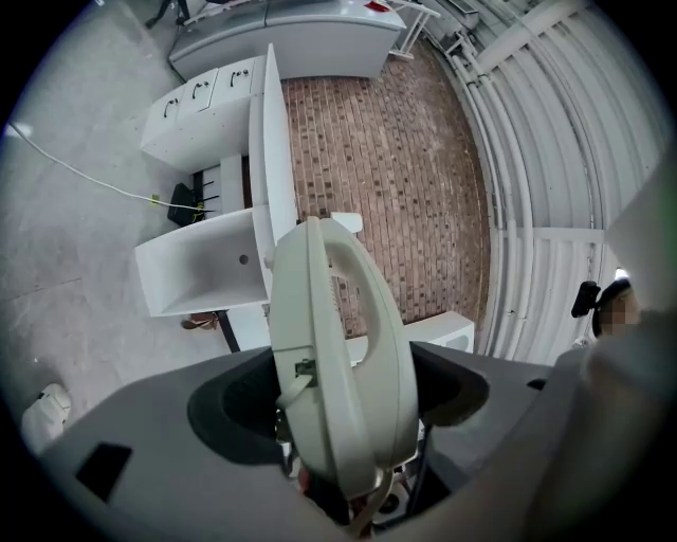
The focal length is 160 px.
[INFO] range to the spot at pixel <243, 288> (cm): 72
[INFO] greater camera distance (the spot at pixel <198, 290>, the spot at pixel <480, 306>): spot at pixel <480, 306>
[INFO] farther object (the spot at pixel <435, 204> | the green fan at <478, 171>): not visible
